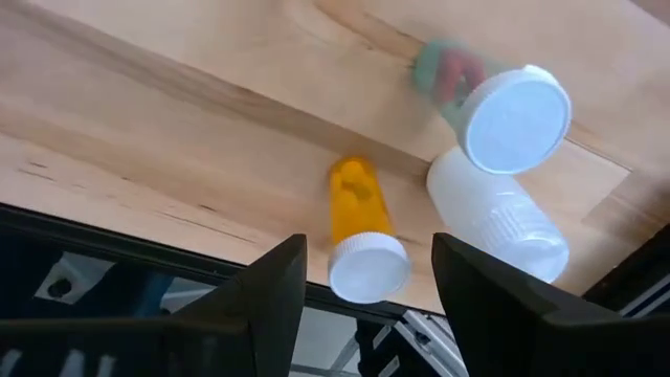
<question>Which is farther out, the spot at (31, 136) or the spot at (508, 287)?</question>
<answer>The spot at (31, 136).</answer>
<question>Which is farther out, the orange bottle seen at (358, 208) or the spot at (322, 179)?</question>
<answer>The spot at (322, 179).</answer>
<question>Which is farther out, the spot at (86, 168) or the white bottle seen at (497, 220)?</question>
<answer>The spot at (86, 168).</answer>
